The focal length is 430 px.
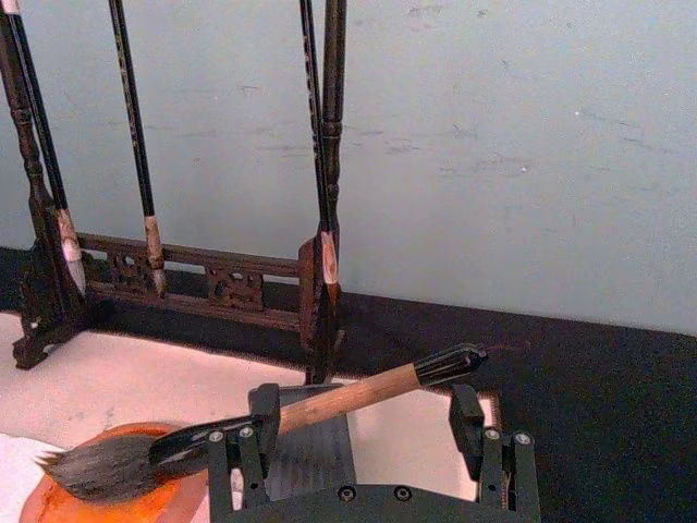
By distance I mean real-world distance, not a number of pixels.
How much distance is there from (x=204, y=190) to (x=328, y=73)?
286 mm

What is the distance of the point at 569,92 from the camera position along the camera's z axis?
0.373 metres

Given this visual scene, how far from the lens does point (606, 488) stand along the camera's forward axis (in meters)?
0.273

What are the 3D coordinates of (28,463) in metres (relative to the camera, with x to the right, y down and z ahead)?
(-0.207, 0.131, 0.277)

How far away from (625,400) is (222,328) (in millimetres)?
354

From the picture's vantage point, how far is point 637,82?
0.359 metres

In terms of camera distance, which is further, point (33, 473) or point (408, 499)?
point (33, 473)

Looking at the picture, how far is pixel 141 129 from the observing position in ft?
0.978

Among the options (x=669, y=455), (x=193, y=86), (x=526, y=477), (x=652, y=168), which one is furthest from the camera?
(x=193, y=86)

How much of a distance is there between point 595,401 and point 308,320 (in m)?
0.237

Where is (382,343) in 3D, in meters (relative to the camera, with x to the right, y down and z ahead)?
(0.035, 0.077, 0.407)

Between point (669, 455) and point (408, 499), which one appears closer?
point (408, 499)

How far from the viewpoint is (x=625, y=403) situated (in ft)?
1.102

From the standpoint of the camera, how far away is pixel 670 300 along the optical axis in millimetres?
427

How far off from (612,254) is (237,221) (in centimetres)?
40.2

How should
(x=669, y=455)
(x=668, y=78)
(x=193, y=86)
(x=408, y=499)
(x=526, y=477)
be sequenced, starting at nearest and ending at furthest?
(x=408, y=499) → (x=526, y=477) → (x=669, y=455) → (x=668, y=78) → (x=193, y=86)

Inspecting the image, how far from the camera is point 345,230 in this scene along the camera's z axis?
47.7cm

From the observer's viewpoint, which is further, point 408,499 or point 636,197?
point 636,197

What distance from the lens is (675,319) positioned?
1.428 feet

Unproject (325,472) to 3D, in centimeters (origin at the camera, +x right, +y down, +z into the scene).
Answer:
(-1.1, 11.3, 22.8)

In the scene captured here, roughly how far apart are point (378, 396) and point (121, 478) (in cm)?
14.8

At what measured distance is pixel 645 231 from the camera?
0.405 meters

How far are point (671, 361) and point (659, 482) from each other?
14.4 centimetres
